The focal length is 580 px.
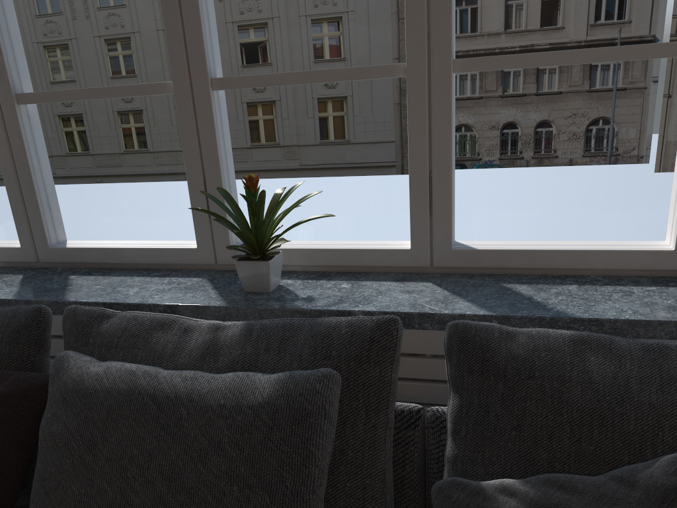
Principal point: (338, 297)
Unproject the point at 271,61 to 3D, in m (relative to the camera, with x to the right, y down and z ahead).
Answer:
(-6.37, -22.39, 55.47)

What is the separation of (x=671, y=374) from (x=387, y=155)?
56173 millimetres

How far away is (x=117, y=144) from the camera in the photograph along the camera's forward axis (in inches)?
2327

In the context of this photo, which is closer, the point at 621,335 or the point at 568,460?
the point at 568,460

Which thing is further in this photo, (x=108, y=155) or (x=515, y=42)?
(x=108, y=155)

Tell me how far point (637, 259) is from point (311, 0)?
2284 inches

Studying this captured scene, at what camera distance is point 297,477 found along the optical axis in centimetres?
107

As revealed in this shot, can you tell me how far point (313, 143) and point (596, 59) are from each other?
57.4m

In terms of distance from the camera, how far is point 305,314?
4.93 ft

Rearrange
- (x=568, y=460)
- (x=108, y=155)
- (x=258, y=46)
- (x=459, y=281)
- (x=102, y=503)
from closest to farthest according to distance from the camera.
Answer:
1. (x=568, y=460)
2. (x=102, y=503)
3. (x=459, y=281)
4. (x=258, y=46)
5. (x=108, y=155)

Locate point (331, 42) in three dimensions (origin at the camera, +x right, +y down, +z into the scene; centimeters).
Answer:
(-64, -2355, 5382)

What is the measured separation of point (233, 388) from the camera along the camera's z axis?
3.75 feet

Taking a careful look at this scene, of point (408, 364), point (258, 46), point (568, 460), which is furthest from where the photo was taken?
point (258, 46)

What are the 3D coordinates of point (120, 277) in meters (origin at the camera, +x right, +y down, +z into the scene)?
(-0.70, -0.07, 1.88)

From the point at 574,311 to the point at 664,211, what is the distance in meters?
44.4

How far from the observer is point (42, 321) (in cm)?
142

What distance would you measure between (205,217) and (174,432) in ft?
2.87

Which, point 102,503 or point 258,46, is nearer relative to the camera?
point 102,503

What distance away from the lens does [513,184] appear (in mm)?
48927

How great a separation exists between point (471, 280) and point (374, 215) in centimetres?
4792

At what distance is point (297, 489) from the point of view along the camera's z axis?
3.50 feet

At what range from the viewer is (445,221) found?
1.65 metres

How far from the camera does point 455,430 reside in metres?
1.14
